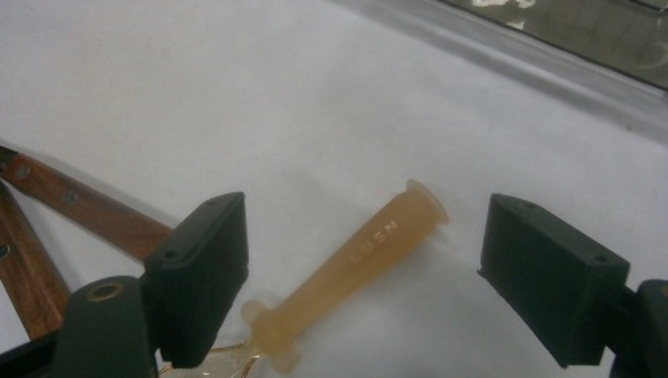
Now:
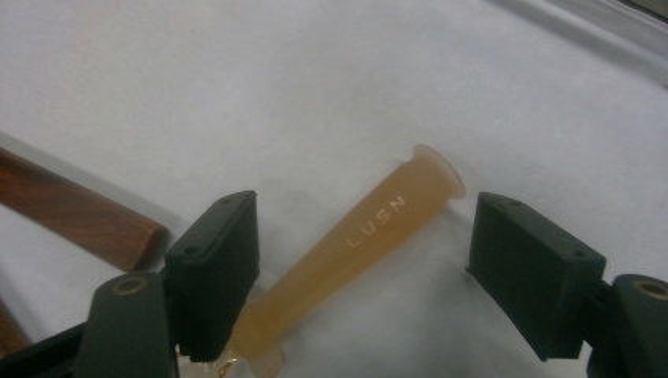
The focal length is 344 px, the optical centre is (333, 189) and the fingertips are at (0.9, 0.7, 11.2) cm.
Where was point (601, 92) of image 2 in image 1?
[570, 133]
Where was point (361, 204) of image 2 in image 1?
[363, 228]
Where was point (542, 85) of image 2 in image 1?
[518, 129]
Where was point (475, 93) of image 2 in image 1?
[460, 136]
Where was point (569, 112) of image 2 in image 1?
[543, 150]
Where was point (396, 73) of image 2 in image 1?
[394, 121]
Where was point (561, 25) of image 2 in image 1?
[534, 79]
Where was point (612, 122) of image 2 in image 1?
[581, 158]
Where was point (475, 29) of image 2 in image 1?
[460, 84]
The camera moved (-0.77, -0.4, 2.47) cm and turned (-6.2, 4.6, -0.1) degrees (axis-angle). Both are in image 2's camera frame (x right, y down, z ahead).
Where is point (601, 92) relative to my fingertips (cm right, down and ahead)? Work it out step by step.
In image 1: (570, 133)
Lens distortion: small
Without the rotation = (570, 133) rotated by (6.2, -4.6, 0.1) degrees = (536, 98)
Shift in x = 536 - 601 = -65 px
Pixels from centre = 536 - 333 = 203 px
Depth = (focal length * move right - pixels from centre * move ahead) / shift = (344 * (-0.77) - 203 * 2.47) / (-65) = (-264.88 - 501.41) / (-65) = -766.29 / (-65) = 11.8 cm
Right of the camera = (x - centre x) * depth / focal length = (601 - 333) * 11.8 / 344 = 9.2 cm
Down from the camera = (y - centre y) * depth / focal length = (92 - 189) * 11.8 / 344 = -3.3 cm
From the fingertips = (right, down, depth) - fingertips = (9.2, -3.3, 11.8) - (0.9, 0.7, 11.2) = (8.3, -4.0, 0.6) cm
Between the fingers? no
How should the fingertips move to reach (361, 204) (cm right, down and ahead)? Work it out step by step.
In image 1: (363, 228)
Lens distortion: small
Without the rotation = (363, 228) rotated by (6.2, -4.6, 0.1) degrees = (335, 191)
Shift in x = 335 - 361 = -26 px
Pixels from centre = 335 - 333 = 2 px
Depth = (focal length * move right - pixels from centre * move ahead) / shift = (344 * (-0.77) - 2 * 2.47) / (-26) = (-264.88 - 4.94) / (-26) = -269.82 / (-26) = 10.4 cm
Right of the camera = (x - centre x) * depth / focal length = (361 - 333) * 10.4 / 344 = 0.8 cm
Down from the camera = (y - centre y) * depth / focal length = (204 - 189) * 10.4 / 344 = 0.5 cm
From the fingertips = (right, down, depth) - fingertips = (0.8, 0.5, 10.4) - (0.9, 0.7, 11.2) = (-0.1, -0.2, -0.8) cm
Between the fingers? yes
